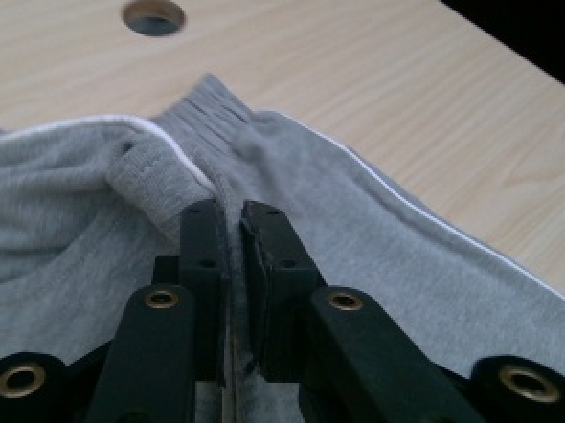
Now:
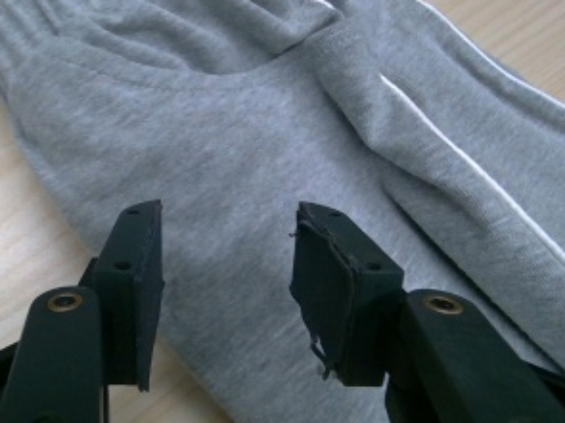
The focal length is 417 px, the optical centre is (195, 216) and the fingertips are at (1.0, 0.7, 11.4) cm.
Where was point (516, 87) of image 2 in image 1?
[415, 215]
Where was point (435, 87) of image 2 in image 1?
[346, 218]
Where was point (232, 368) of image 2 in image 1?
out of view
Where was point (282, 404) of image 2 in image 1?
out of view
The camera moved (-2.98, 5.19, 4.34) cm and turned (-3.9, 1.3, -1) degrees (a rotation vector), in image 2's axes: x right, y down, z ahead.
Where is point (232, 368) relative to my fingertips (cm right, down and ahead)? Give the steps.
Same point in image 1: out of view, so can't triangulate
Depth ≈ 10.9 cm
Right of the camera = (x - centre x) · depth / focal length = (232 - 195) · 10.9 / 417 = 1.0 cm
Down from the camera = (y - centre y) · depth / focal length = (368 - 216) · 10.9 / 417 = 4.0 cm
Offset = (right, down, depth) - fingertips = (1.0, 4.0, 10.9) - (1.0, 0.7, 11.4) = (0.0, 3.3, -0.5) cm
Is that point where the fingertips would close? no
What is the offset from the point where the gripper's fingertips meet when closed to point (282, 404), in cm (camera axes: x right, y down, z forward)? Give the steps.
Same point in image 1: out of view, so can't triangulate
Depth ≈ 10.6 cm
Right of the camera = (x - centre x) · depth / focal length = (282 - 195) · 10.6 / 417 = 2.2 cm
Down from the camera = (y - centre y) · depth / focal length = (404 - 216) · 10.6 / 417 = 4.8 cm
Offset = (right, down, depth) - fingertips = (2.2, 4.8, 10.6) - (1.0, 0.7, 11.4) = (1.2, 4.1, -0.8) cm
Is that point where the fingertips would close? no
